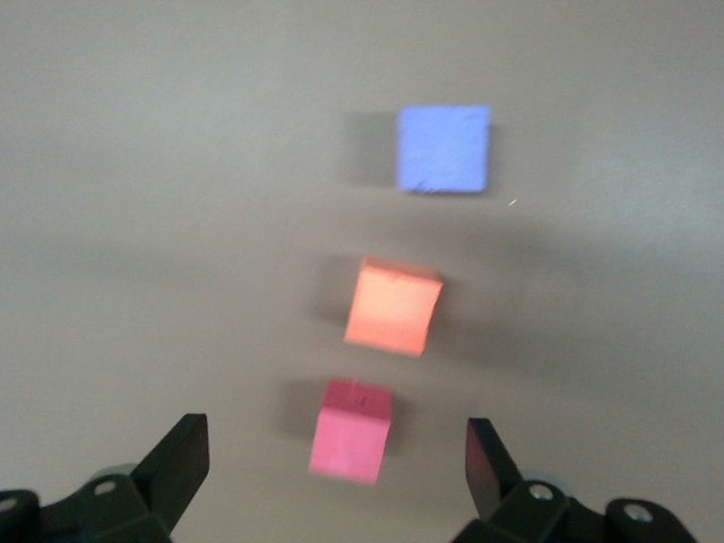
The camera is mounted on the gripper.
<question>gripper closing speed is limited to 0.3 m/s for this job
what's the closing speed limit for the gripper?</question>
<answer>the gripper's closing speed is limited to 0.3 m/s.</answer>
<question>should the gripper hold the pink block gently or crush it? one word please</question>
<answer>gently</answer>
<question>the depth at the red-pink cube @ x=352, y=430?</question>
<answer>The distance from the camera to the red-pink cube @ x=352, y=430 is 37.0 cm.</answer>
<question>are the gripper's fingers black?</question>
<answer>yes, they're black</answer>
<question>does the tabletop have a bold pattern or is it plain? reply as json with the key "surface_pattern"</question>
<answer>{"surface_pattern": "plain"}</answer>
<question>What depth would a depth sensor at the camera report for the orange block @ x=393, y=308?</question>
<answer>The distance between the camera and the orange block @ x=393, y=308 comes out to 34.5 cm.</answer>
